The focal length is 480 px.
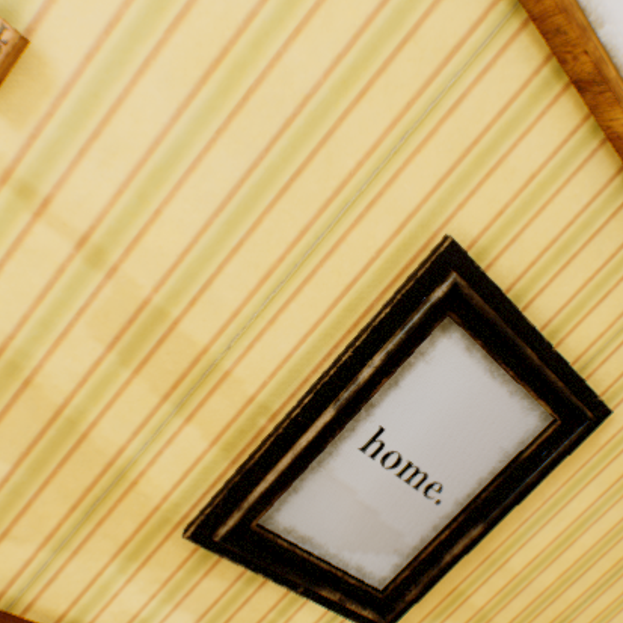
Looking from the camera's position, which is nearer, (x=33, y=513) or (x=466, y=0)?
(x=466, y=0)

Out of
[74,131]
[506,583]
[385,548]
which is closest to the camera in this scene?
[74,131]

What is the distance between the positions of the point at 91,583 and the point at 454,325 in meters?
1.17

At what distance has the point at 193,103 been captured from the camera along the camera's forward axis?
101 centimetres

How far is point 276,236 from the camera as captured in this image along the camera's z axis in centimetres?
109

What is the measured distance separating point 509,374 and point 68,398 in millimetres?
1083

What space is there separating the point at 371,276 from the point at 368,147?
28 cm

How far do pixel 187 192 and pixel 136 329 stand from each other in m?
0.32

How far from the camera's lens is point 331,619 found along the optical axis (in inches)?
55.7

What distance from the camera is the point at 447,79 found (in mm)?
1064

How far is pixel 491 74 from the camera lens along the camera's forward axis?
3.52 feet

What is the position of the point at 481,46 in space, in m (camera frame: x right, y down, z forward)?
(0.36, -0.54, 1.06)

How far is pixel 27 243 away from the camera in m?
1.03

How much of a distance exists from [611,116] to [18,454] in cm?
153

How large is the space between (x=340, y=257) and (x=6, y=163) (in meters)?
0.66

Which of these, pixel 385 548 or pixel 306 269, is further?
pixel 385 548

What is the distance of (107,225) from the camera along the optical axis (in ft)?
3.42

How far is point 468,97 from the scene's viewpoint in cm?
108

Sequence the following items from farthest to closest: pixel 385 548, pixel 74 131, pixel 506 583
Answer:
pixel 506 583, pixel 385 548, pixel 74 131

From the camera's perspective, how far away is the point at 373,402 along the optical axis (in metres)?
1.21

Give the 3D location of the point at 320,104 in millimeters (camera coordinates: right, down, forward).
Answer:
(24, -406, 1042)

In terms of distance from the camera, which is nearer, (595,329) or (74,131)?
(74,131)

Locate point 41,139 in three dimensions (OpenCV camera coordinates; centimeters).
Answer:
(-49, -31, 99)
